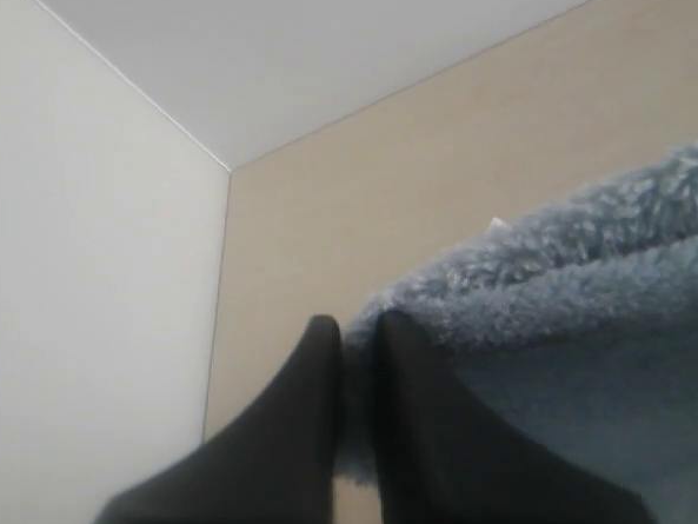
Q1. Find the depth of pixel column 193, row 177.
A1. 812 millimetres.

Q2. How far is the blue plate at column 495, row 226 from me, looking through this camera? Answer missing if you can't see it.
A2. missing

Q3. how far away is pixel column 369, row 464 from the camera in this shot
A3. 126 millimetres.

